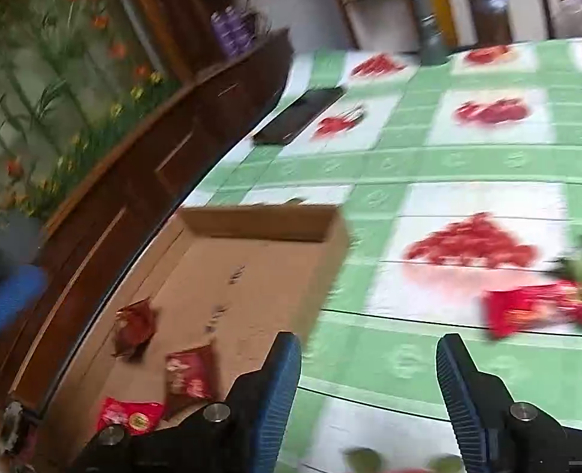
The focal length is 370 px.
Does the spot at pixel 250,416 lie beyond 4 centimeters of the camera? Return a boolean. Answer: True
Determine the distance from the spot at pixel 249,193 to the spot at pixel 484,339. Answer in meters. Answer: 0.311 meters.
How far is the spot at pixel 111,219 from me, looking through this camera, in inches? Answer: 42.5 inches.
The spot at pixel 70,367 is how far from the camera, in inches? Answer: 11.2 inches.
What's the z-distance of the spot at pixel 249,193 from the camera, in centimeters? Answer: 43.0 centimeters.
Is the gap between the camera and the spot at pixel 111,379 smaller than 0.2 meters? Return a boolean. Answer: False
